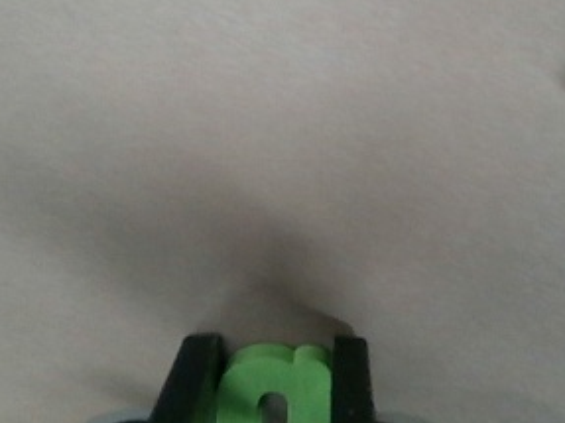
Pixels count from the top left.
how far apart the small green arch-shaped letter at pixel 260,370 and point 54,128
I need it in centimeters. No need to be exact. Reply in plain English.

Somewhere around 6 centimeters.

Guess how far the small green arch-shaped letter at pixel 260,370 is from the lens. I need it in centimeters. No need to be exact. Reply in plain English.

Approximately 16 centimeters.

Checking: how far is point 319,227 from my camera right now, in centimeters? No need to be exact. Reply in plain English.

Roughly 16 centimeters from the viewpoint.

